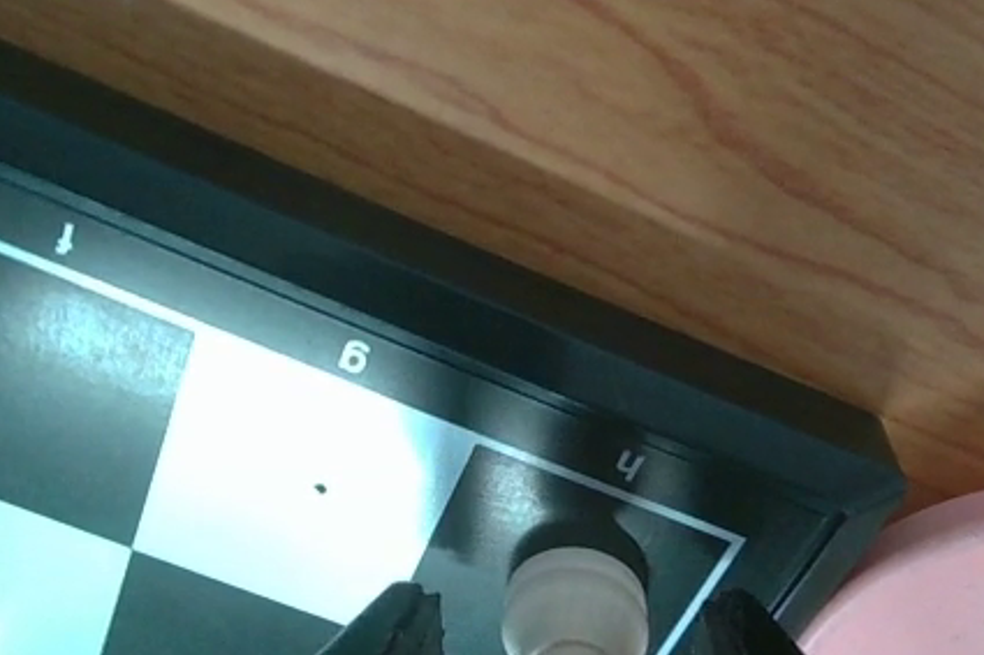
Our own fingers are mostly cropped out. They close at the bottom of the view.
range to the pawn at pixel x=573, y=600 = 0.098 meters.
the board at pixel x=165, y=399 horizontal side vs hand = Left.
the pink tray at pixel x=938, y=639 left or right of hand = Right.
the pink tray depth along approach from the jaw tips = 0.023 meters.
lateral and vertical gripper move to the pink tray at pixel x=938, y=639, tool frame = 0.050 meters to the right, 0.023 meters down.
